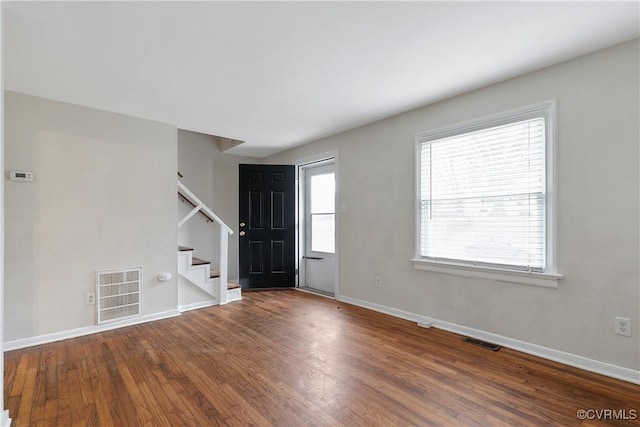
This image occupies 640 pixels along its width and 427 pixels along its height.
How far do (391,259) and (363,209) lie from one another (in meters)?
0.76

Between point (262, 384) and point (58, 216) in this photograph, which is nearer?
point (262, 384)

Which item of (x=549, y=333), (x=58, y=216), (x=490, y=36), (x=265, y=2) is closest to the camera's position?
(x=265, y=2)

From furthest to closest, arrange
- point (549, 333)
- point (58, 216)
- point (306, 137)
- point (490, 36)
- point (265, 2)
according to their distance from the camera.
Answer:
1. point (306, 137)
2. point (58, 216)
3. point (549, 333)
4. point (490, 36)
5. point (265, 2)

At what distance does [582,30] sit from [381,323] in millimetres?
3020

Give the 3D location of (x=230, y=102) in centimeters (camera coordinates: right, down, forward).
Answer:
(-93, -116, 325)

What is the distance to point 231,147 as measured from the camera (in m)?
5.25

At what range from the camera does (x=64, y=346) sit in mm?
2928

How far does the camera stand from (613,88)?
7.49 feet

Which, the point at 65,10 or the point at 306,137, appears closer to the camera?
the point at 65,10

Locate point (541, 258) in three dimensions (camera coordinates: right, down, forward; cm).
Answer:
(188, 38, 264)

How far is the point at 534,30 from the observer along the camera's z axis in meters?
2.06

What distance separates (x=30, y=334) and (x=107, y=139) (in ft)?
6.75

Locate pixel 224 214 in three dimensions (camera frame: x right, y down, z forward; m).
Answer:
(-1.73, 0.02, 5.65)

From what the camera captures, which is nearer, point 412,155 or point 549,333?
point 549,333

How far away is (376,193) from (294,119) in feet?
4.52

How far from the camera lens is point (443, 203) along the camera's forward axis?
3.33 metres

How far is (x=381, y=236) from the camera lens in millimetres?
3914

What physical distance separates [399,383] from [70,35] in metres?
3.27

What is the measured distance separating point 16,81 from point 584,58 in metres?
4.70

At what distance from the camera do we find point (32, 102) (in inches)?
118

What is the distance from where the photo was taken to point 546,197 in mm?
2604

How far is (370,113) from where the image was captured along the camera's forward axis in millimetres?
3645
